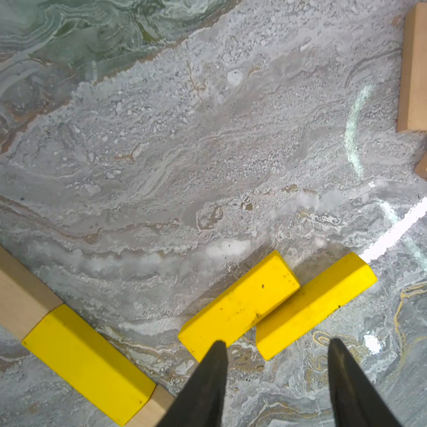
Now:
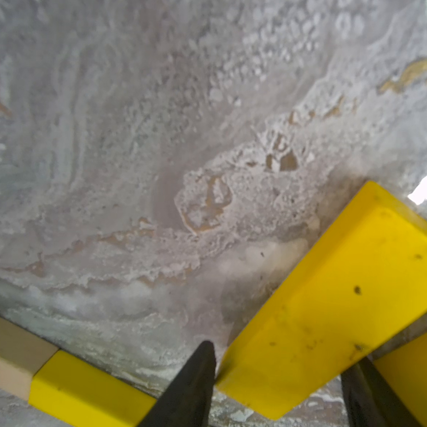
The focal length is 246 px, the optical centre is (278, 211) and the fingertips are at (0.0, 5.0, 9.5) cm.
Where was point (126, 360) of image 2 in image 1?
[115, 315]
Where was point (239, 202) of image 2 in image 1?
[225, 219]
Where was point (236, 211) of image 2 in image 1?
[223, 222]
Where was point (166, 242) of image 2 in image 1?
[183, 232]
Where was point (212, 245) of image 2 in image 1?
[207, 237]
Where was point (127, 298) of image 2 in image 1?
[143, 264]
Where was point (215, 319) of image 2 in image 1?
[193, 282]
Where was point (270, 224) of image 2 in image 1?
[236, 231]
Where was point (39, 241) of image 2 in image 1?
[105, 221]
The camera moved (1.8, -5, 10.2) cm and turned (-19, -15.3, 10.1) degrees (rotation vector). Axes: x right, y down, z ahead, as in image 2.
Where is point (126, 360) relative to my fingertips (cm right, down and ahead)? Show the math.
In image 1: (115, 315)
Lens distortion: small
Corrected for the turn = (115, 315) rotated by (19, 15.3, -10.1) degrees = (216, 238)
Disparity in y = 238 - 360 = -122 px
Pixels from centre = 238 - 211 = 27 px
Depth = (focal length * move down - pixels from centre * move ahead) / disparity = (246 * (-5) - 27 * 10.2) / (-122) = (-1230 - 275.4) / (-122) = -1505.4 / (-122) = 12.3 cm
Right of the camera ≈ -7.6 cm
Down from the camera ≈ 7.0 cm
Offset = (right, down, depth) - fingertips = (-7.6, 7.0, 12.3) - (0.0, 5.0, 9.5) = (-7.6, 2.0, 2.8) cm
Would closing now pinch that exact spot? no
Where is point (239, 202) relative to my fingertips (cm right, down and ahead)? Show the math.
In image 1: (225, 219)
Lens distortion: small
Corrected for the turn = (225, 219) rotated by (19, 15.3, -10.1) degrees = (286, 139)
Disparity in y = 139 - 202 = -63 px
Pixels from centre = 139 - 211 = -72 px
Depth = (focal length * move down - pixels from centre * move ahead) / disparity = (246 * (-5) - (-72) * 10.2) / (-63) = (-1230 - (-734.4)) / (-63) = -495.6 / (-63) = 7.9 cm
Right of the camera = (x - centre x) * depth / focal length = (239 - 278) * 7.9 / 246 = -1.3 cm
Down from the camera = (y - centre y) * depth / focal length = (202 - 211) * 7.9 / 246 = -0.3 cm
Offset = (right, down, depth) - fingertips = (-1.3, -0.3, 7.9) - (0.0, 5.0, 9.5) = (-1.3, -5.3, -1.6) cm
Would closing now pinch that exact spot? no
